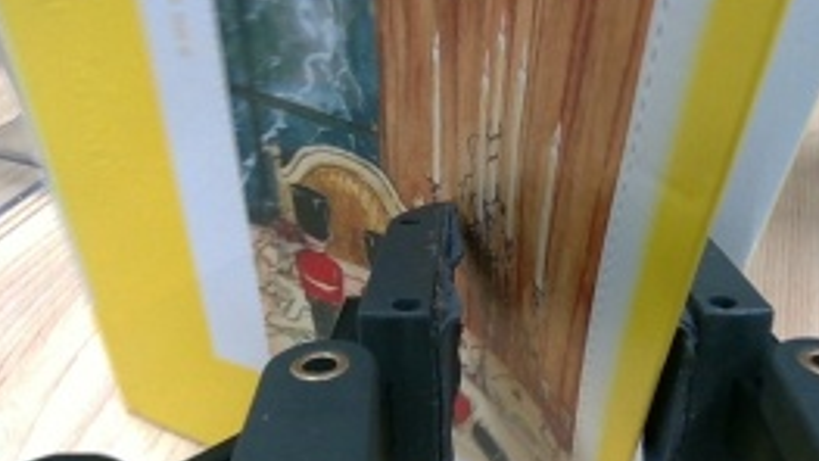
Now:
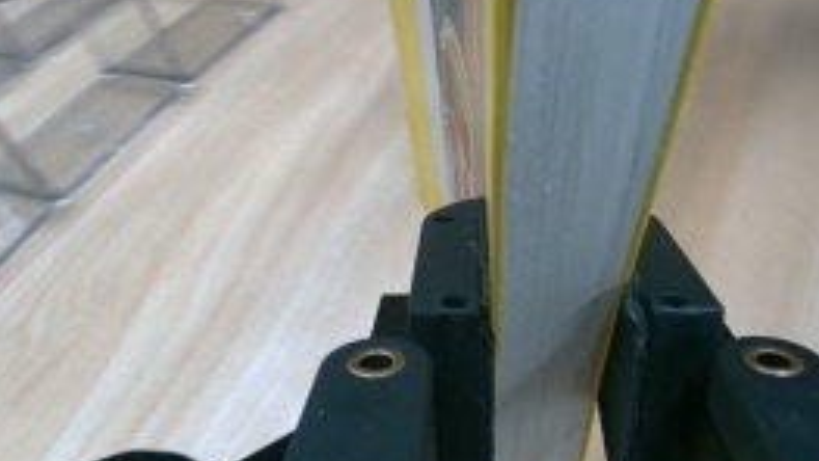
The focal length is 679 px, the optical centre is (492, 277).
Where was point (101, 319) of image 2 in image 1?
out of view
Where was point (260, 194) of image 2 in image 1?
hidden
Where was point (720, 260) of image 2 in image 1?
hidden
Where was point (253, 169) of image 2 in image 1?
hidden
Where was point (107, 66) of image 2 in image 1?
out of view
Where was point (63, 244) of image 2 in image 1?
out of view
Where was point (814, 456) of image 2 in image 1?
on the gripper
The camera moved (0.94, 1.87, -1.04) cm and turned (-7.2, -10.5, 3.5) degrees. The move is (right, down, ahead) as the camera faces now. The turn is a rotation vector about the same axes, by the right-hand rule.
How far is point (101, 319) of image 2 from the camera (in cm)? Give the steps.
Same point in image 1: out of view, so can't triangulate
Estimated depth ≈ 22.3 cm
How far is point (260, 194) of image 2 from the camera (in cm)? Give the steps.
Same point in image 1: hidden, so can't triangulate
Estimated depth ≈ 25.7 cm
